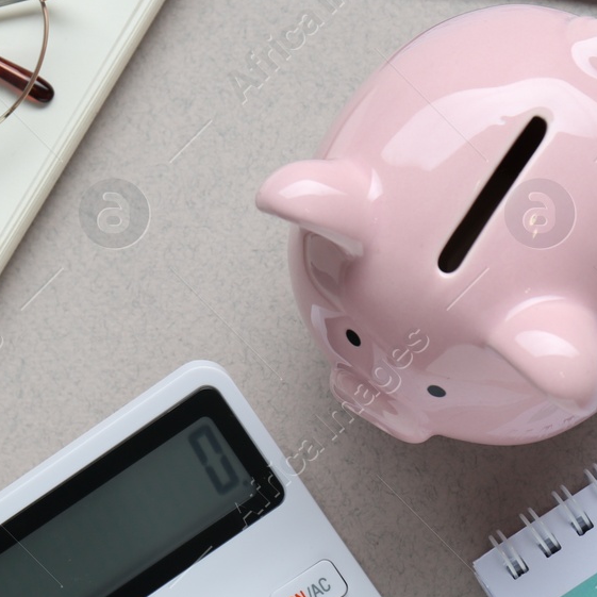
Measured end to end, the piggy bank coin slot is approximately 36 mm.
Along the camera's viewing axis, the pink piggy bank is 313 mm out.
Side to side, the width of the piggy bank coin slot is about 5 mm.
As the crow flies, the piggy bank coin slot at (492,195) to the calculator display screen at (60,569) is 135 mm.
